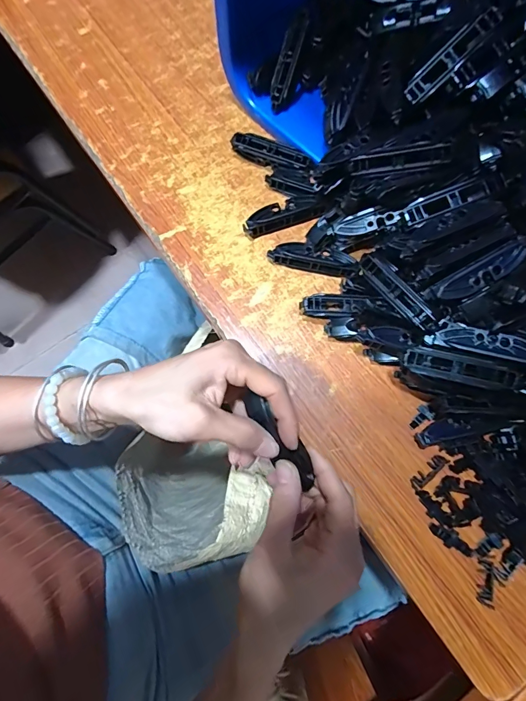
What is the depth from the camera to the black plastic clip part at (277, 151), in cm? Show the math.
Opposite edges: (230, 140), (313, 168)
True size parallel to the image plane ~ 8.4 cm
Size in pixels = sqrt((313 - 230)**2 + (168 - 140)**2) = 88 px
Focal length ~ 370 px
Depth = focal length * true size / size in pixels = 370 * 8.4 / 88 = 35.3 cm
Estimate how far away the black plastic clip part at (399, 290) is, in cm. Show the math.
Opposite edges: (365, 257), (431, 329)
True size parallel to the image plane ~ 7.7 cm
Size in pixels = sqrt((431 - 365)**2 + (329 - 257)**2) = 98 px
Depth = focal length * true size / size in pixels = 370 * 7.7 / 98 = 29.1 cm
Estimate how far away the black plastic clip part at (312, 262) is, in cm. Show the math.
Opposite edges: (268, 251), (357, 269)
True size parallel to the image plane ~ 8.2 cm
Size in pixels = sqrt((357 - 268)**2 + (269 - 251)**2) = 91 px
Depth = focal length * true size / size in pixels = 370 * 8.2 / 91 = 33.3 cm
